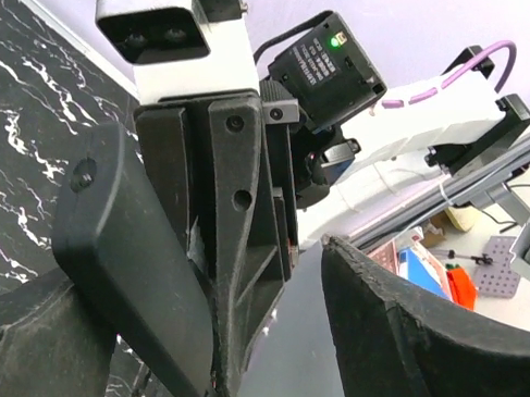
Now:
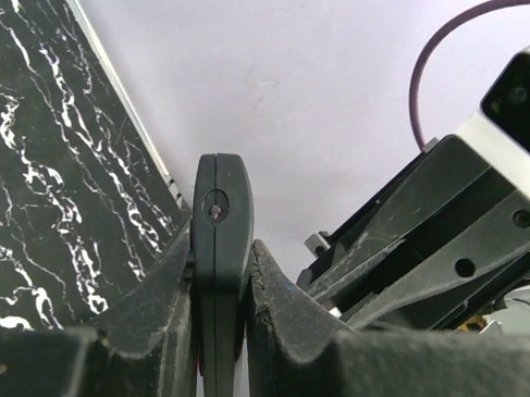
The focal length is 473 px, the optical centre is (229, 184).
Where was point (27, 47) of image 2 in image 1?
[11, 64]
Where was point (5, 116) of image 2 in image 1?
[10, 128]
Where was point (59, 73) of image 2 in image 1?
[49, 77]
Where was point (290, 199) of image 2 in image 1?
hidden
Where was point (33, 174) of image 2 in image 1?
[52, 170]
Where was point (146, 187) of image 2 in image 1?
hidden
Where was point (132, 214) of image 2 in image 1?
hidden
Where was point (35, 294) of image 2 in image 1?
hidden
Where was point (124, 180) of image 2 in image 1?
hidden
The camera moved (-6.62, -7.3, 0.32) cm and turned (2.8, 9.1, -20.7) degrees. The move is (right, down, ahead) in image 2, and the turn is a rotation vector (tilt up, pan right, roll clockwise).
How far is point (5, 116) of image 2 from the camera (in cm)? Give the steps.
Match in image 1: (10, 128)
Lens distortion: small
With the camera's turn undone = (10, 128) rotated by (-2.8, -9.1, 20.7) degrees = (-51, 53)
Disparity in y = 53 - 116 = -63 px
Pixels from centre = 53 - 184 = -131 px
Depth = (focal length * move down - pixels from centre * move ahead) / disparity = (473 * (-7.3) - (-131) * 0.32) / (-63) = (-3452.9 - (-41.92)) / (-63) = -3410.98 / (-63) = 54.1 cm
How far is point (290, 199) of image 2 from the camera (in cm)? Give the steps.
Match in image 1: hidden, so can't triangulate
Estimated depth ~ 84.2 cm
